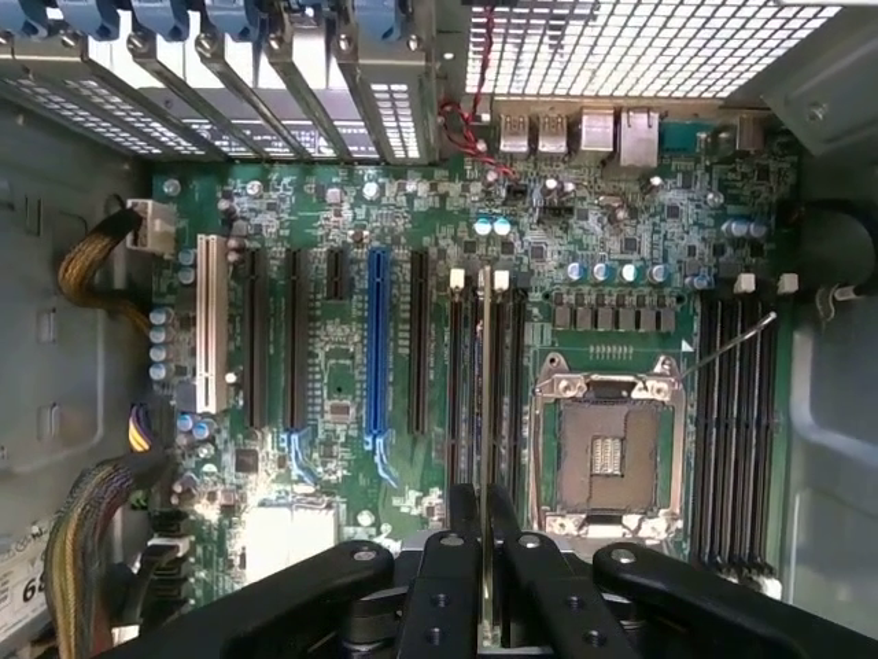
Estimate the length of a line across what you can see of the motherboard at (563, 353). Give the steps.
Physical span ≈ 32.0 cm
Endpoints: (154, 383), (788, 338)
Apparent span = √((788 - 154)² + (383 - 338)²) = 636 px
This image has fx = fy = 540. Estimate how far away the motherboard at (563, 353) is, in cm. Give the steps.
Depth = focal length × physical span / apparent span = 540 × 32.0 / 636 = 27.2 cm
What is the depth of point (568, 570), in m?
0.095
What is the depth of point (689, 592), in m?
0.088
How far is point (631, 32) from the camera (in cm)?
17.2
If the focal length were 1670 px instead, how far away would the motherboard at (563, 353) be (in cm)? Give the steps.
Depth = focal length × physical span / apparent span = 1670 × 32.0 / 636 = 84.0 cm
